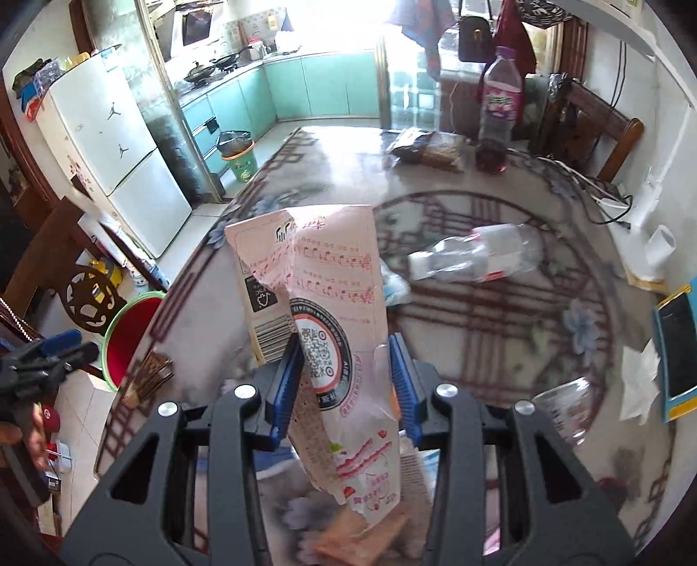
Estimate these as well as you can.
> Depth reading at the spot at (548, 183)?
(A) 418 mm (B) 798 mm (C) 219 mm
A
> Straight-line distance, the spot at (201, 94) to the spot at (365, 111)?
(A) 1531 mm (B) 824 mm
A
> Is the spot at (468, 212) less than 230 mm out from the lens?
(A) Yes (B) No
B
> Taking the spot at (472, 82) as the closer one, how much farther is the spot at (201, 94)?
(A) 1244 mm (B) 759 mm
B
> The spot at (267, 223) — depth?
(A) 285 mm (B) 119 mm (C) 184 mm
B
